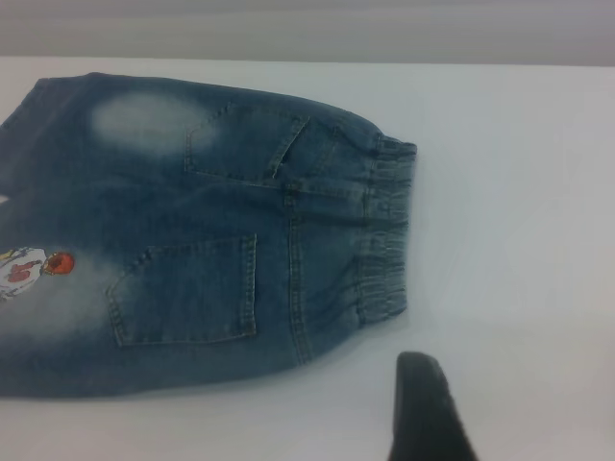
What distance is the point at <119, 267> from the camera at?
Approximately 518 mm
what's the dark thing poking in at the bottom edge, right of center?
a black gripper finger
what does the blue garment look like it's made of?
it looks like it's made of denim.
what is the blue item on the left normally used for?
wearing as clothing
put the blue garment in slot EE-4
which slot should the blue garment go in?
slot EE-4
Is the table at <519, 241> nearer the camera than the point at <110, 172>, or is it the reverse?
The table at <519, 241>
